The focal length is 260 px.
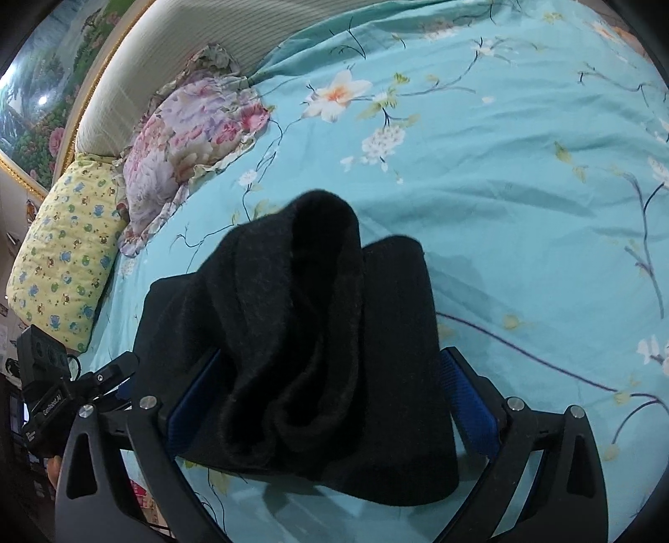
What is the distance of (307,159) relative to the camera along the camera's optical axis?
0.26 metres

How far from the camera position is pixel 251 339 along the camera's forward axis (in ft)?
0.30

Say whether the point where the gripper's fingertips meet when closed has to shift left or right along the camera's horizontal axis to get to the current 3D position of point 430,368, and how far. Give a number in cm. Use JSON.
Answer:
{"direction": "right", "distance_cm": 3.6}

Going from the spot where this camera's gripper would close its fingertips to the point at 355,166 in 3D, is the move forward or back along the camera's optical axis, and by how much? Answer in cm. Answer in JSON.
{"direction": "forward", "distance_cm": 8.3}

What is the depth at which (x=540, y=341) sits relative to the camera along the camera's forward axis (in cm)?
8.5

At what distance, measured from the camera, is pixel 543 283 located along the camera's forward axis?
92mm

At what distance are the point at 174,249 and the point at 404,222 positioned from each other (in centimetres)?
35.3

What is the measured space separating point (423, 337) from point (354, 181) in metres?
0.15

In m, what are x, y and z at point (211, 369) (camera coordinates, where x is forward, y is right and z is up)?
(0.090, -0.048, -0.037)

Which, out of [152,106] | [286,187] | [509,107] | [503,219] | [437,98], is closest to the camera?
[503,219]

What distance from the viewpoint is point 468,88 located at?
16.7cm

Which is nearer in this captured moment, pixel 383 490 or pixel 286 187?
pixel 383 490

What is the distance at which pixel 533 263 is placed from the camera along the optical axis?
98 millimetres

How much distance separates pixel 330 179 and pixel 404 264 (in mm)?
146

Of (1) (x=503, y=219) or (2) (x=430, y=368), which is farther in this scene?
(1) (x=503, y=219)

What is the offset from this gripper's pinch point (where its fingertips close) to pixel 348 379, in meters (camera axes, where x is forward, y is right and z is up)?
(-0.042, 0.005, 0.000)

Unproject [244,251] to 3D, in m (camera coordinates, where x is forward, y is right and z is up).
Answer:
(0.101, -0.036, 0.010)

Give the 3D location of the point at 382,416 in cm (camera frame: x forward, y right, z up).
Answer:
(8.4, 1.8, -5.2)

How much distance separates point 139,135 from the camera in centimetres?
39.9

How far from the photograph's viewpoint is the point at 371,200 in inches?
6.83

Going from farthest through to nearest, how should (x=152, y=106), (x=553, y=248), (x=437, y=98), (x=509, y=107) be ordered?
(x=152, y=106)
(x=437, y=98)
(x=509, y=107)
(x=553, y=248)

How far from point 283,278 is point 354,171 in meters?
0.16

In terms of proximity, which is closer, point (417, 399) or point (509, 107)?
point (417, 399)

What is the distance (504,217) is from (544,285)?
44mm

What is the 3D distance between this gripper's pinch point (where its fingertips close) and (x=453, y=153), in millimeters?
153

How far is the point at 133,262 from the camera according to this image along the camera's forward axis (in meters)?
0.46

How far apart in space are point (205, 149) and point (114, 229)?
1.207ft
